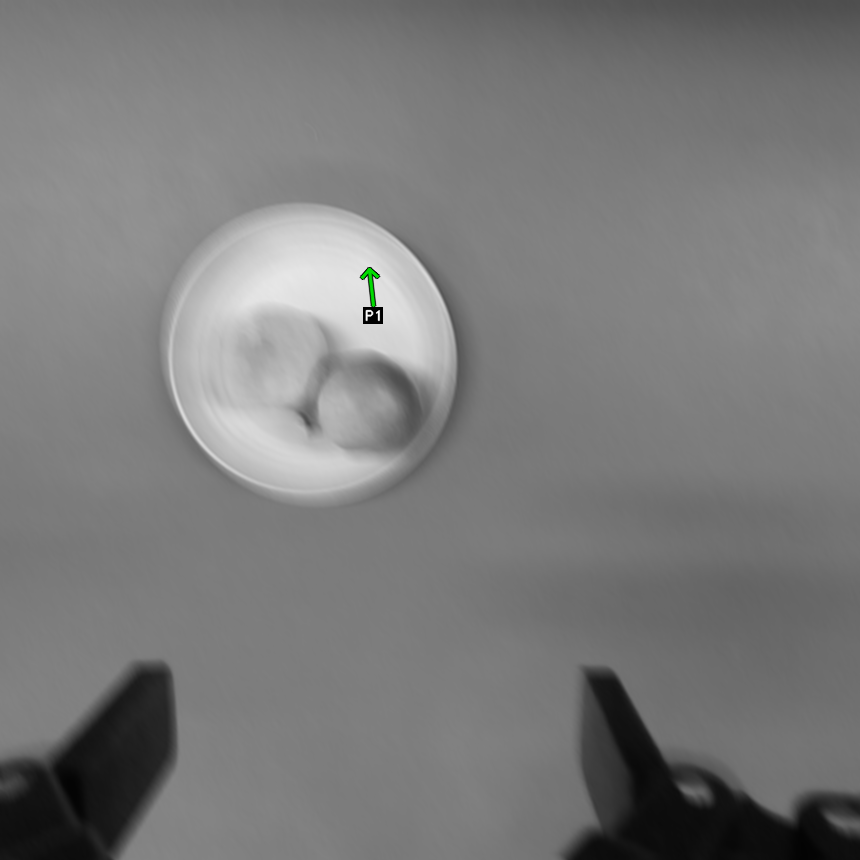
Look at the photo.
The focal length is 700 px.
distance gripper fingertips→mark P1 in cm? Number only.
43

